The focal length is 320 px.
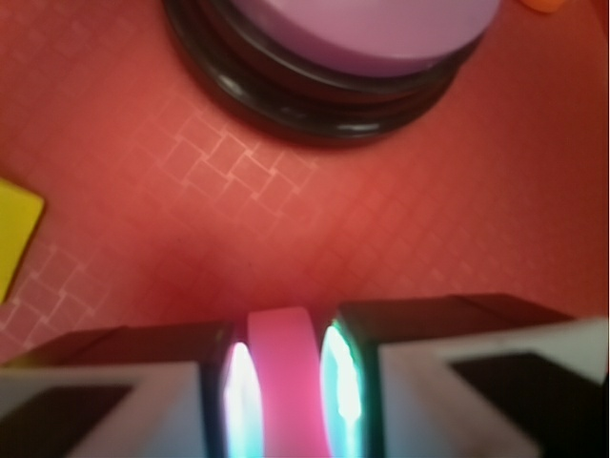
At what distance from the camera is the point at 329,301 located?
0.10m

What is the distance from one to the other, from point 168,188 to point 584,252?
0.17 m

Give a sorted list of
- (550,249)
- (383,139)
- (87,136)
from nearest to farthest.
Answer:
(87,136)
(383,139)
(550,249)

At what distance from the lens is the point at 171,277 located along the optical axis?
8.7 centimetres

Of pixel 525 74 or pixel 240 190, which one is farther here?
pixel 525 74

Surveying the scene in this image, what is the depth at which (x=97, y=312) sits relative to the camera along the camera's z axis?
0.270 ft

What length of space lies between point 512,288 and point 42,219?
0.16 metres

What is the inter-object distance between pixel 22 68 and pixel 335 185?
3.63 inches

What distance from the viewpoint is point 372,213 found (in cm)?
10.2

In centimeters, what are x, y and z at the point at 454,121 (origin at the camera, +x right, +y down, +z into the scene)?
(5.8, -4.0, 10.8)

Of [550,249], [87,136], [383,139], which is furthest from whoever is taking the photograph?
[550,249]

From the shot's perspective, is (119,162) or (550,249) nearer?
(119,162)

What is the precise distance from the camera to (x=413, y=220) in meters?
0.11

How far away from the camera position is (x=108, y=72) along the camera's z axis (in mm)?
80

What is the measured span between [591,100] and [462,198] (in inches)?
3.73

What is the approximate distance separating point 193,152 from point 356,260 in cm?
5.9

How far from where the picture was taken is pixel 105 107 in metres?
0.08

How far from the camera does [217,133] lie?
0.09 metres

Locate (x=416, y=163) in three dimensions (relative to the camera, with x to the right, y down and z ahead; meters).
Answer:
(0.043, -0.024, 0.105)

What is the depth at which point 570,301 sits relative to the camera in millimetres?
129

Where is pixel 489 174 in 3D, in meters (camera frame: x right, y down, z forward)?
(0.074, -0.022, 0.113)

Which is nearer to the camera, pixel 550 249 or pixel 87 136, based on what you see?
pixel 87 136

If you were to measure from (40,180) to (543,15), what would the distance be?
198 mm
